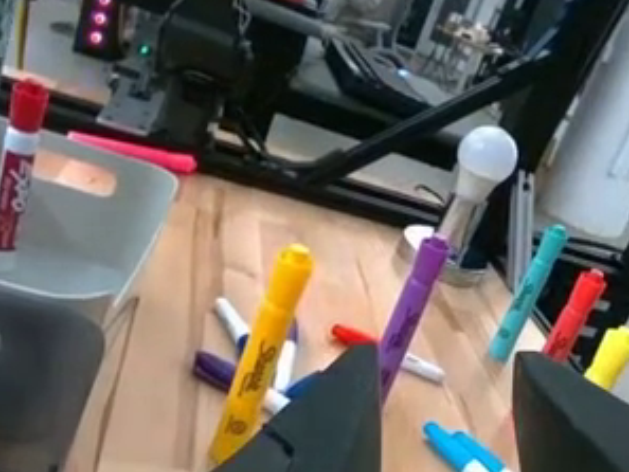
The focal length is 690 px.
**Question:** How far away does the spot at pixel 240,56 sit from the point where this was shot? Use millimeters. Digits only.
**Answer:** 699

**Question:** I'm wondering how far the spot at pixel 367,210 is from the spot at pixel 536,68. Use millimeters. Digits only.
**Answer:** 234

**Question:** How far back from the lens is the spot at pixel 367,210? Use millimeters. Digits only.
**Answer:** 718

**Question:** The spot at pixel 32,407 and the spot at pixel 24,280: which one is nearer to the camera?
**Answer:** spot at pixel 32,407

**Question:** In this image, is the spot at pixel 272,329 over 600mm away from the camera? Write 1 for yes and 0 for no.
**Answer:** 0

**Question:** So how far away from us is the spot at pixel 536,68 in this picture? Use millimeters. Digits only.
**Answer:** 710

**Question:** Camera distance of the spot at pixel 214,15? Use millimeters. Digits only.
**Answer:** 679

